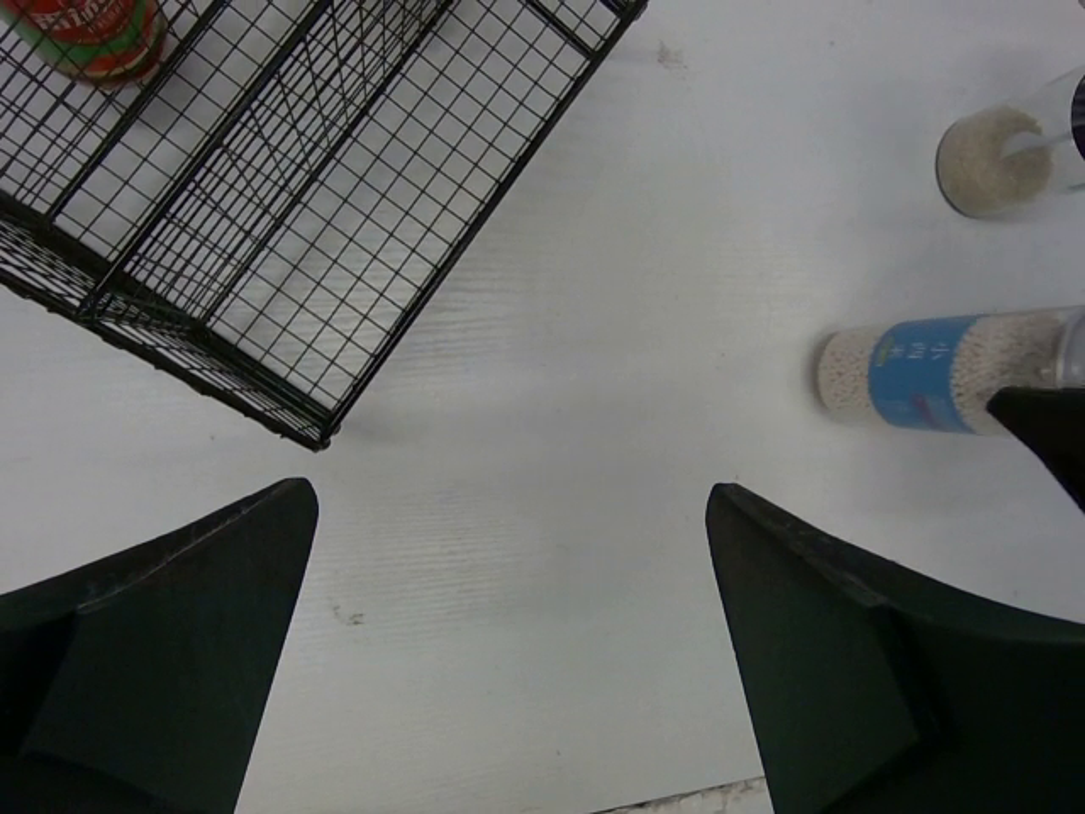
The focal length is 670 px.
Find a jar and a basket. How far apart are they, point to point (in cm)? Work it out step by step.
Jar: at (928, 373), depth ≈ 32.0 cm
Basket: at (250, 216), depth ≈ 32.1 cm
Difference across the image ≈ 34.0 cm
Depth difference = 32.1 − 32.0 = 0.1 cm
Total distance = √(difference across the image² + depth difference²) = √(34.0² + 0.1²) = 34.0 cm
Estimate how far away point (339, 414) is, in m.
0.235
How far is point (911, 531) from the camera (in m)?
0.428
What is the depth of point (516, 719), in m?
0.375
